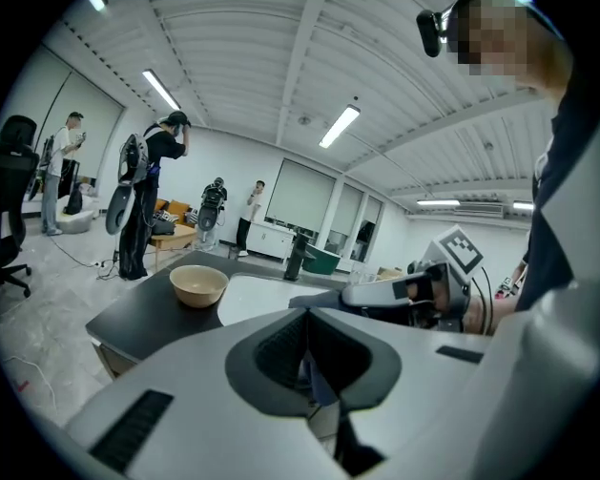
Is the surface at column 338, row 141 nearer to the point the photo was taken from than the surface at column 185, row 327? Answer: Nope.
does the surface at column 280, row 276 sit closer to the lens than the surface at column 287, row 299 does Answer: Nope.
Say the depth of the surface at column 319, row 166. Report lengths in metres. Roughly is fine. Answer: 3.7
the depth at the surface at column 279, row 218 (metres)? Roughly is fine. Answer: 3.7
